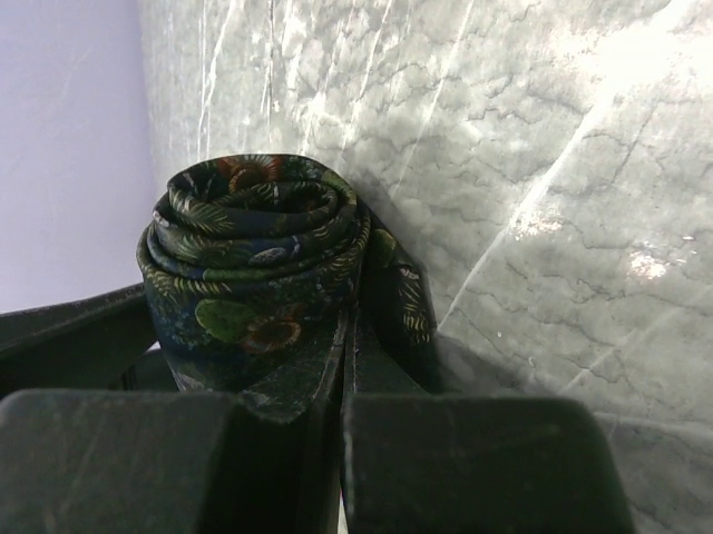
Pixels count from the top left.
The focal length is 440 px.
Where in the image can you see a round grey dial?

This image doesn't seem to have a round grey dial in it.

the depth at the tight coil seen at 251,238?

0.117 meters

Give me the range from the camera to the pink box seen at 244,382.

There isn't a pink box in this view.

